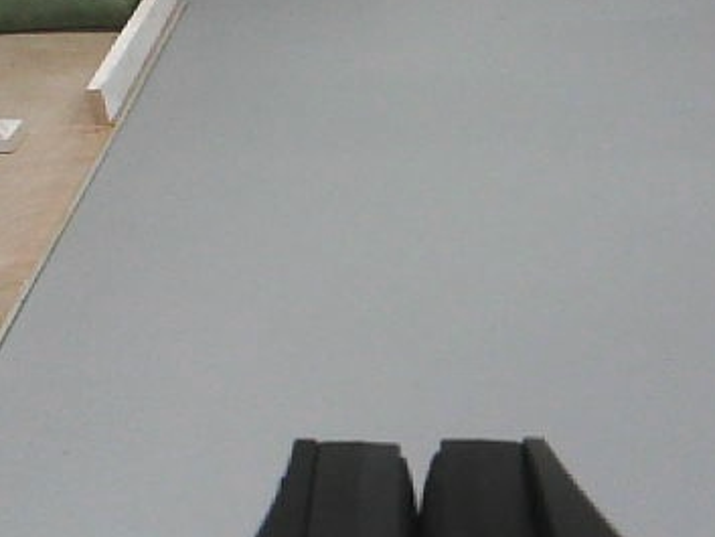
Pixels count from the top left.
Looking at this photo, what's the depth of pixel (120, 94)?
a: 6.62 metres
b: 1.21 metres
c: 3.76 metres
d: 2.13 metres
d: 2.13 metres

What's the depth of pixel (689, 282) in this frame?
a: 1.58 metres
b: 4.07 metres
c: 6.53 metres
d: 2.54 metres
a: 1.58 metres

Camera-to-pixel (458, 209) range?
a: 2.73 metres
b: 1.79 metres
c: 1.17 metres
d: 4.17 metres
b: 1.79 metres

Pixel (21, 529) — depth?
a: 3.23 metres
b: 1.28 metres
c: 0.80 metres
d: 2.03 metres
b: 1.28 metres

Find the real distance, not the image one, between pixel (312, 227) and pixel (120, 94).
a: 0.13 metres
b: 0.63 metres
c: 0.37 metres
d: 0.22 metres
b: 0.63 metres

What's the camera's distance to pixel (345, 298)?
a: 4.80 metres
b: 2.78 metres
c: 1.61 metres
c: 1.61 metres

